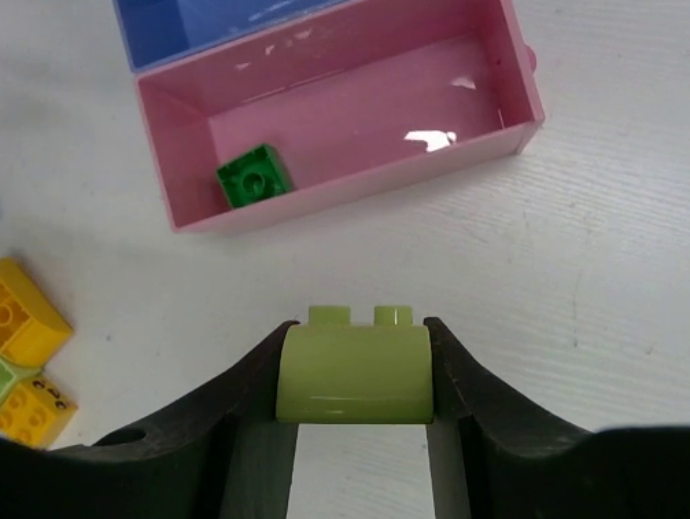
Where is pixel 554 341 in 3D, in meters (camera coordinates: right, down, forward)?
(0.111, 0.043, 0.280)

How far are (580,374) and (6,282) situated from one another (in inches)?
12.97

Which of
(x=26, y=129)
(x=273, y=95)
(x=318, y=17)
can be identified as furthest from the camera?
(x=26, y=129)

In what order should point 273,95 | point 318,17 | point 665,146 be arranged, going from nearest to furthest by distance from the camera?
1. point 318,17
2. point 665,146
3. point 273,95

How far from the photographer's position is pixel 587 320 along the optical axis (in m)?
0.276

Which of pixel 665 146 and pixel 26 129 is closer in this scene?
pixel 665 146

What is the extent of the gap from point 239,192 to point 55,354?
0.161 meters

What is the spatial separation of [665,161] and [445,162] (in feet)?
0.391

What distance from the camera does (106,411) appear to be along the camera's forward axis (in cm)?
33.8

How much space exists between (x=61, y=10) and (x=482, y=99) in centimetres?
26.0

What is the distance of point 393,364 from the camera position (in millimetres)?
114

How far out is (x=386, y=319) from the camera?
0.420ft

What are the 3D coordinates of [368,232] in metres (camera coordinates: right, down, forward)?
(0.013, -0.015, 0.301)

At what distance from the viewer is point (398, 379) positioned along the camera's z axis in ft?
0.367

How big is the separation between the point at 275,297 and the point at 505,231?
13.3 cm

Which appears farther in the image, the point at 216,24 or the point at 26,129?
the point at 26,129

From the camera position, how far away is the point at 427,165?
0.245m

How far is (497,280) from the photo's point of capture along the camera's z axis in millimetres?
286

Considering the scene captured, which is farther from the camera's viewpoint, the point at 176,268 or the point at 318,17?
the point at 176,268

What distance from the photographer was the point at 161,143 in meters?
0.256

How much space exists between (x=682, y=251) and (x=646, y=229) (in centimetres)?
2.1

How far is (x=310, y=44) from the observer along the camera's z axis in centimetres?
25.6

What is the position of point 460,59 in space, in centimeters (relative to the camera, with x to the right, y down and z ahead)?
(6.1, -10.6, 28.4)
